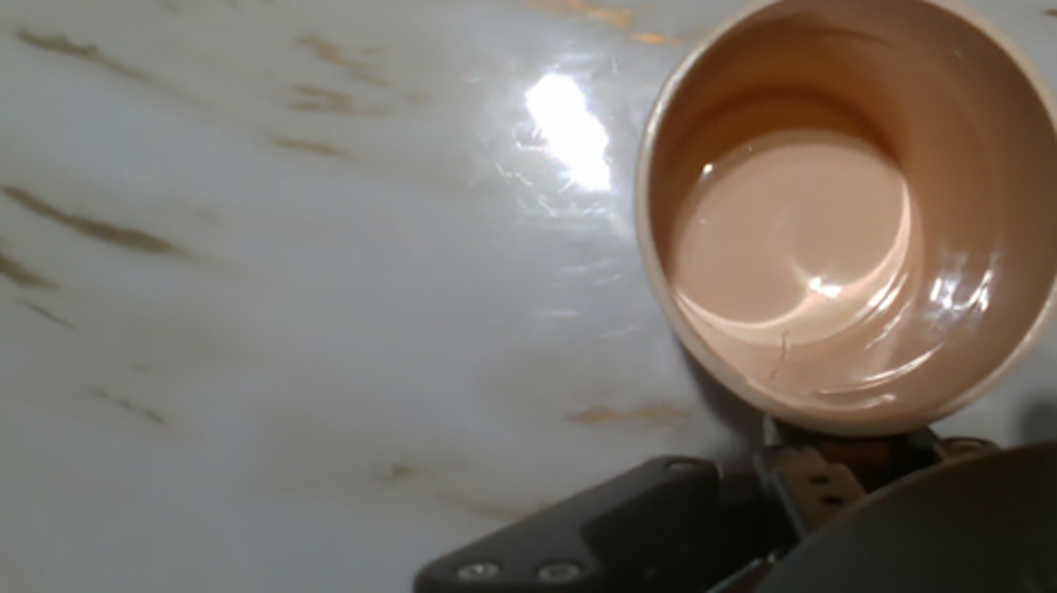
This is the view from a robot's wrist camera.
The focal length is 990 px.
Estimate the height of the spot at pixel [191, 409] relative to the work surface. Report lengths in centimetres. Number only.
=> 0.0
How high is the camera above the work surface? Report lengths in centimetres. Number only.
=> 37.6
